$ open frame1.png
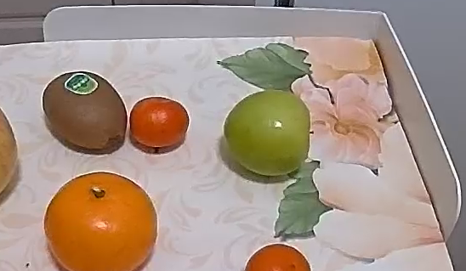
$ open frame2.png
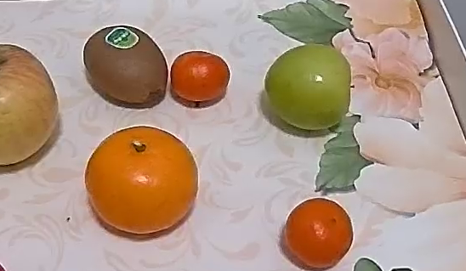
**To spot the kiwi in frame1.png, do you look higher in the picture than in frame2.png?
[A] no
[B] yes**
A

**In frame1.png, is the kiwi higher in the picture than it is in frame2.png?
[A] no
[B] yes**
A

